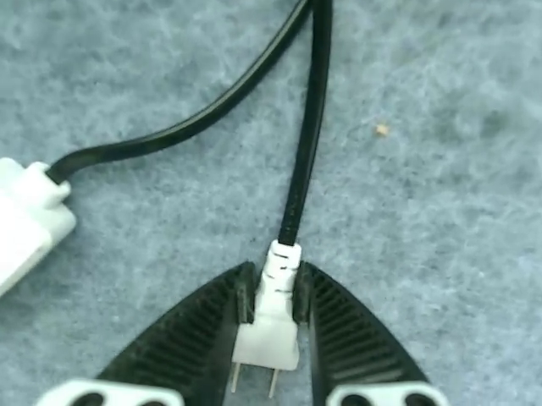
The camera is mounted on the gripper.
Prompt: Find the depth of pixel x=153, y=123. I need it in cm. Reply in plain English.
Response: The camera sees pixel x=153, y=123 at a depth of 10.5 cm.

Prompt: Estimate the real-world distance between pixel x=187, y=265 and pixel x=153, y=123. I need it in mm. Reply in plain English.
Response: Measured point to point, pixel x=187, y=265 and pixel x=153, y=123 are 44 mm apart.

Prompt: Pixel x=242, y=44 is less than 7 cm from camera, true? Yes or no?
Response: No.

